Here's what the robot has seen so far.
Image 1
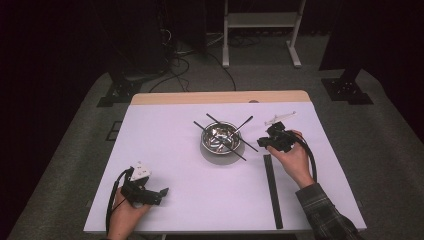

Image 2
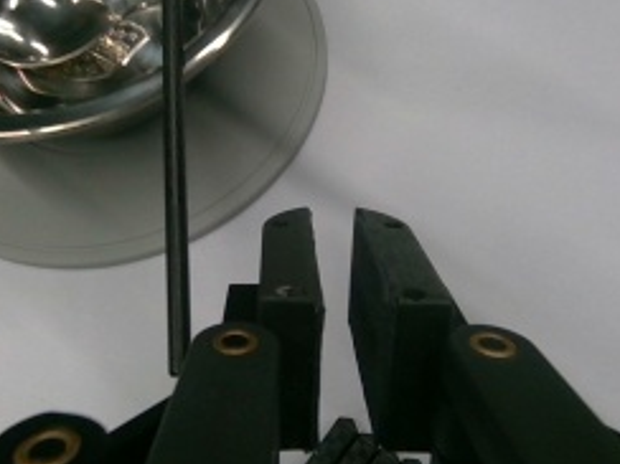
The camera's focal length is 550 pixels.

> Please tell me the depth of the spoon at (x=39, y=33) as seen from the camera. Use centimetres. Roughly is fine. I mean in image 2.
19
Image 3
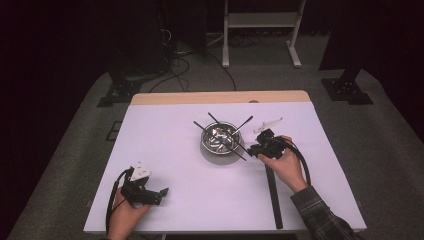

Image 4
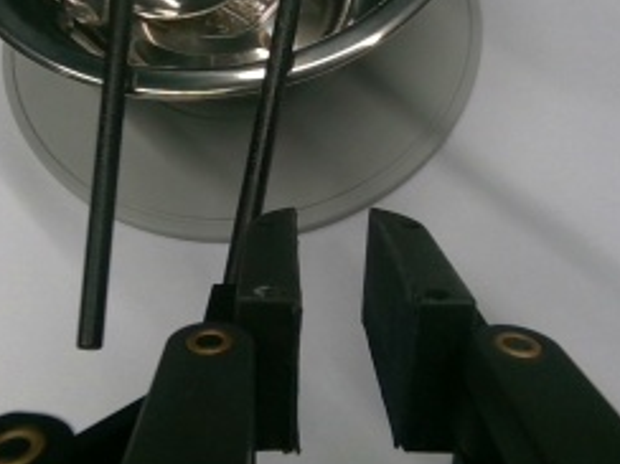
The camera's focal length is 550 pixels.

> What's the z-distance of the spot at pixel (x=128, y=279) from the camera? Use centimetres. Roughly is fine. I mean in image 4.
16
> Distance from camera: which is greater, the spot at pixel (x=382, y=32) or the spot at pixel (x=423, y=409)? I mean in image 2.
spot at pixel (x=382, y=32)
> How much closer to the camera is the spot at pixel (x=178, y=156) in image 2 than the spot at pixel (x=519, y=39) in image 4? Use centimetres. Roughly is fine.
6
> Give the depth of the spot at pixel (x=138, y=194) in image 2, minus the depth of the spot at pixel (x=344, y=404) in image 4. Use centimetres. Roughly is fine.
3
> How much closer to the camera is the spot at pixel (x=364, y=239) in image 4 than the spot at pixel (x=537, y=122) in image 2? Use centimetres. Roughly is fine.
3
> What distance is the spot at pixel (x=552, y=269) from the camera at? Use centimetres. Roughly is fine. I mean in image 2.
17
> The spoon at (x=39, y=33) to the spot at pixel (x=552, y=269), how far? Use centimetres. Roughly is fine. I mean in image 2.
19
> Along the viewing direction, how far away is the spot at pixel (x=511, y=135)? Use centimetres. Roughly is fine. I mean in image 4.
17
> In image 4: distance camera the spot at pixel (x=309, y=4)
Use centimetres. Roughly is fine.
18
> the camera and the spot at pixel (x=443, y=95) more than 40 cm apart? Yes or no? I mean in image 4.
no
